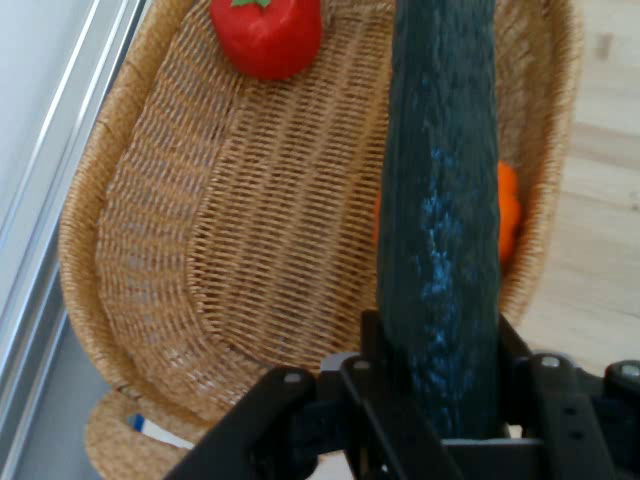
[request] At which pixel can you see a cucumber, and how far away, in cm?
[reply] (440, 221), 14 cm
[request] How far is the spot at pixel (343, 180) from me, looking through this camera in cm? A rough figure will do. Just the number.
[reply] 40
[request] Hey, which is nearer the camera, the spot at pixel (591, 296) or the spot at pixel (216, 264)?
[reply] spot at pixel (591, 296)
